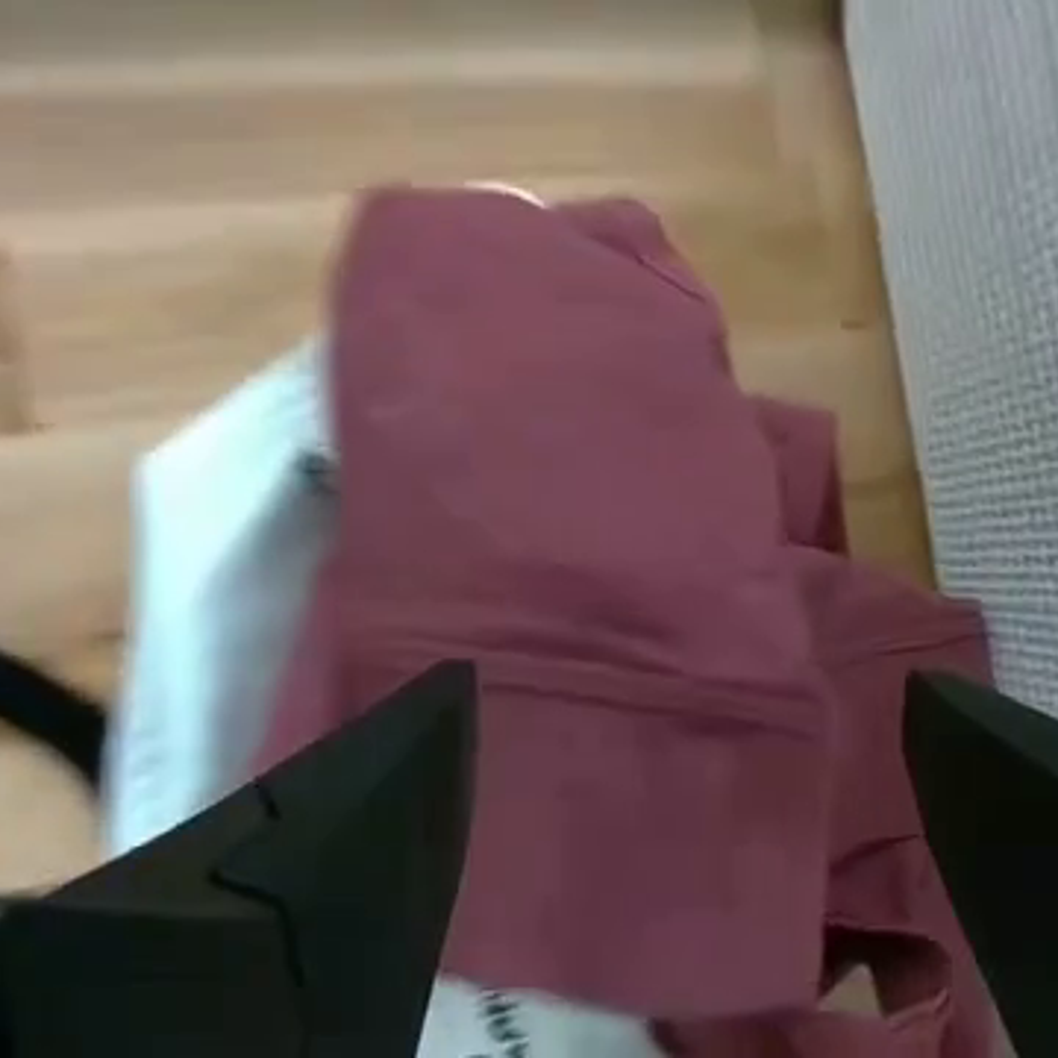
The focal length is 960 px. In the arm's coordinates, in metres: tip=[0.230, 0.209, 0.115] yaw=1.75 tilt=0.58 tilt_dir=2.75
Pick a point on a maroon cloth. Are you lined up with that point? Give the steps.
Maroon cloth: pixel (574, 589)
Where the gripper would land: (581, 691)
Error right in the picture ≈ -0.001 m
Error up in the picture ≈ 0.015 m
Picture right, in the arm's axes = (cos(yaw), sin(yaw)) = (cos(1.75), sin(1.75)) = (-0.178, 0.984)
Picture up, in the arm's axes = (-sin(yaw), cos(yaw)) = (-0.984, -0.178)
Move = error right × picture right + error up × picture up = -0.001 × (-0.178, 0.984) + 0.015 × (-0.984, -0.178) = (-0.015, -0.004) m
Goal = tip + move = (0.230, 0.209) + (-0.015, -0.004) = (0.215, 0.205) m
Distance to move = √((-0.015)² + (-0.004)²) = 0.016 m
Lined up (within 0.02 m)? 0.016 < 0.02, so yes
